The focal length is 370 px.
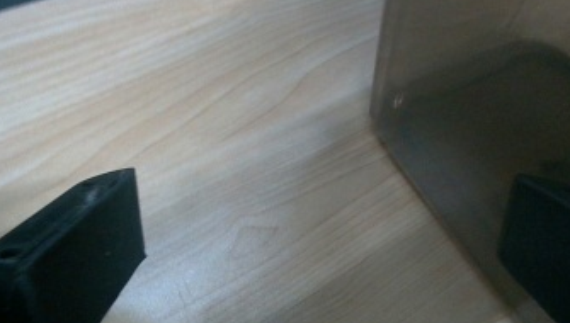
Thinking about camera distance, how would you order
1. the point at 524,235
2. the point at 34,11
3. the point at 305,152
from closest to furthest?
the point at 524,235
the point at 305,152
the point at 34,11

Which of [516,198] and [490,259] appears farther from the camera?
[490,259]

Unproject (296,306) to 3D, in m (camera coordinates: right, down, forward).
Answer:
(0.004, 0.052, 0.130)

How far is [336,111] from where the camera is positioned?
17.6cm

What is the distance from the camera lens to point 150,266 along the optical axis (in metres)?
0.14

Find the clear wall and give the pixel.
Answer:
(504, 96)

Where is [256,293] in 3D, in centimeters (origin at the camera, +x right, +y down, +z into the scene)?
(-1.1, 4.8, 13.3)

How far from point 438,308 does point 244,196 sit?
0.277 ft

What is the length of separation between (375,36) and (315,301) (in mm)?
144

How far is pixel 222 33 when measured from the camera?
0.668 ft

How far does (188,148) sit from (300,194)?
0.179ft

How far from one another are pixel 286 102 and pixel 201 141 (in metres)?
0.04

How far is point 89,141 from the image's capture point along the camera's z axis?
0.17m

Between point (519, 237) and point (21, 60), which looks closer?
point (519, 237)

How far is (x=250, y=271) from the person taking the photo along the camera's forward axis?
13.7cm

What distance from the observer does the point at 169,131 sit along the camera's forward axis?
0.17m

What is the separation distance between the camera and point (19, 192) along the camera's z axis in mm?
153

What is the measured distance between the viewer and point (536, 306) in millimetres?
129
